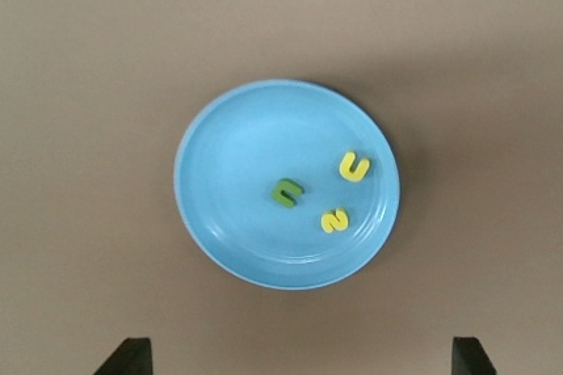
How far forward along the gripper's axis does the blue plate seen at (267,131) sit relative to the gripper's fingertips?
=> about 28.9 centimetres
How far should the fingers shift up or down, in the wrist frame, to be in line with the blue plate?
=> up 5.9 centimetres
Operator check: the blue plate left or right of TCP?
=> left
